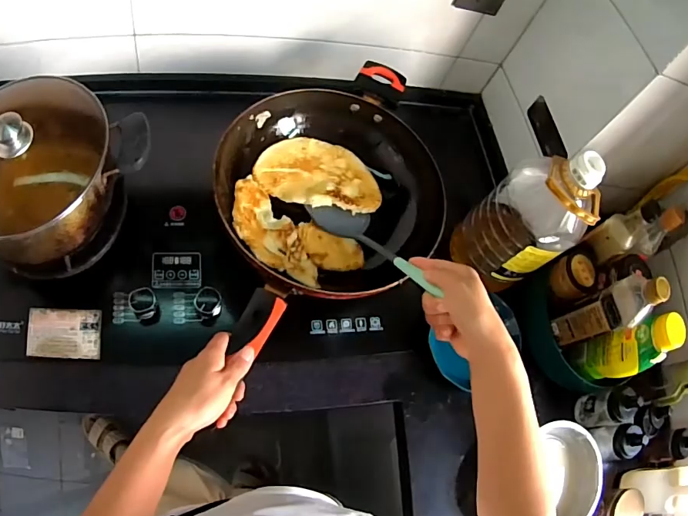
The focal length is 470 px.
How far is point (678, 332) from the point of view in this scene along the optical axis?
557 millimetres

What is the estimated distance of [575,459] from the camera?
690 millimetres

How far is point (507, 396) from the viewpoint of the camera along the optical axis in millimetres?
400

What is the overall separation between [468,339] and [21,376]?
0.639 m

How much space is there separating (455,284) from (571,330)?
35.1cm

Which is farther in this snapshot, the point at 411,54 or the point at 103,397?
the point at 411,54

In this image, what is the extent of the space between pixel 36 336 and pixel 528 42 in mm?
1001

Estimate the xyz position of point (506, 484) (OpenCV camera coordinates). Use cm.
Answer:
(15.6, 21.3, 39.1)

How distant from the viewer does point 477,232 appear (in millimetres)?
737

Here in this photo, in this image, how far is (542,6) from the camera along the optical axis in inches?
29.01

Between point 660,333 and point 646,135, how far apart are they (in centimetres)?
32.5

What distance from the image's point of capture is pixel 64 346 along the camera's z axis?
1.987ft

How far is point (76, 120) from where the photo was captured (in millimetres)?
600

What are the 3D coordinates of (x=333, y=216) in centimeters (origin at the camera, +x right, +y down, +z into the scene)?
(-1.5, -5.9, 67.5)

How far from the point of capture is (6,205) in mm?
512

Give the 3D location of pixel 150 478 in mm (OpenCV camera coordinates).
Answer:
(-164, 196, 356)

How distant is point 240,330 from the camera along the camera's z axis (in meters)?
0.491

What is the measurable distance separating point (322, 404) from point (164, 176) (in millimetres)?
492

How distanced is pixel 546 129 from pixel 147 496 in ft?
2.659
